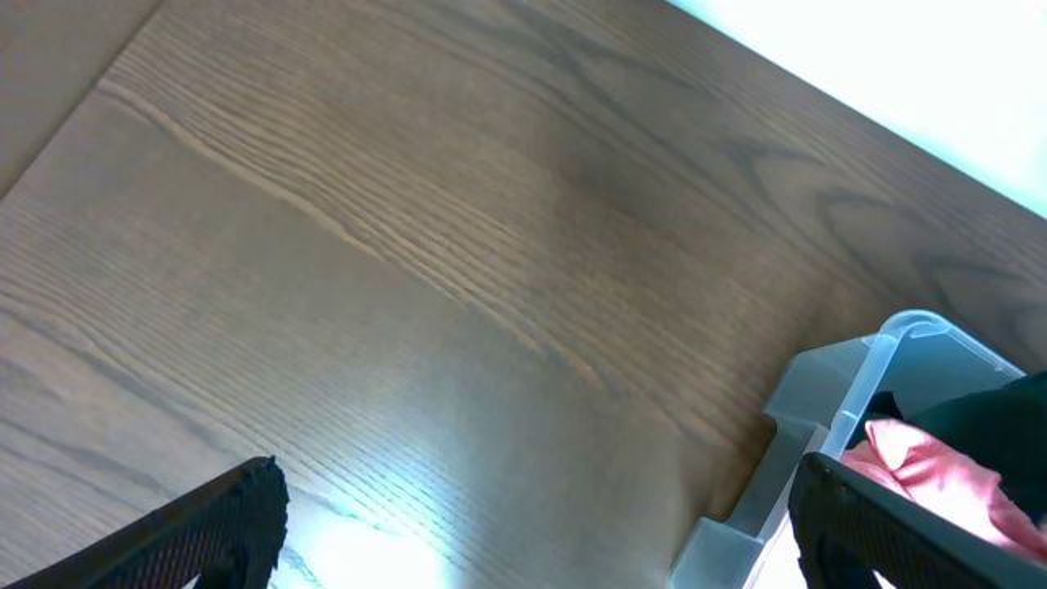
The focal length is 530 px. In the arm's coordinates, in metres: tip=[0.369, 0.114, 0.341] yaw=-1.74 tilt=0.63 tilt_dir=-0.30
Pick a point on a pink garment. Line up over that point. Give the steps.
Pink garment: pixel (903, 458)
Where the gripper would land: (482, 407)
Offset right in the image ≈ 0.261 m
Offset up in the image ≈ -0.026 m
Image right, in the arm's axes = (cos(yaw), sin(yaw)) = (cos(-1.74), sin(-1.74)) = (-0.168, -0.986)
Image up, in the arm's axes = (-sin(yaw), cos(yaw)) = (0.986, -0.168)
Move = offset right × image right + offset up × image up = 0.261 × (-0.168, -0.986) + (-0.026) × (0.986, -0.168) = (-0.069, -0.253) m
New position = tip + move = (0.369, 0.114) + (-0.069, -0.253) = (0.300, -0.139) m
Distance to move = √((-0.069)² + (-0.253)²) = 0.262 m
Lined up before moving (within 0.02 m)? 0.262 ≥ 0.02, so no
